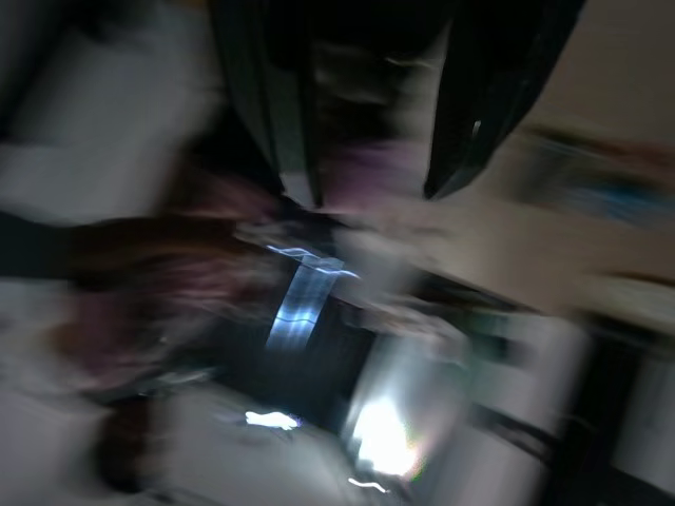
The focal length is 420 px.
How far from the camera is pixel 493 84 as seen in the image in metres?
0.070

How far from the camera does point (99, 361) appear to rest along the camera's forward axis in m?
0.932

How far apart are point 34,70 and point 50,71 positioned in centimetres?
2.8

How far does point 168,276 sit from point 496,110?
976 mm

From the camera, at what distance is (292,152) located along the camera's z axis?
0.262 ft

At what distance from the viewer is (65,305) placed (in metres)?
0.890

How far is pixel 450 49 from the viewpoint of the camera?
0.277ft

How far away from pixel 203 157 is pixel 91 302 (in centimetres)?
39.9

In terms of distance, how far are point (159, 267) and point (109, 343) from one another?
0.657 ft

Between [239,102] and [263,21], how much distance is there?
0.016 meters

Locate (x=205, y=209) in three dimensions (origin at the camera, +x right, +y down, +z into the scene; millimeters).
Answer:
(-309, -119, 979)

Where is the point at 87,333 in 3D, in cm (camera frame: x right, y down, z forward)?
(-54.2, 15.6, 90.8)

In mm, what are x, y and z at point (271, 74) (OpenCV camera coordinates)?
(-11, -29, 66)

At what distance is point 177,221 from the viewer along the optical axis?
96.7cm

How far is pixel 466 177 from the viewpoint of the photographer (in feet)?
0.301

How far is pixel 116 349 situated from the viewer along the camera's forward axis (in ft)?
3.110

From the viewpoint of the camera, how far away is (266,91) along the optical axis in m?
0.069
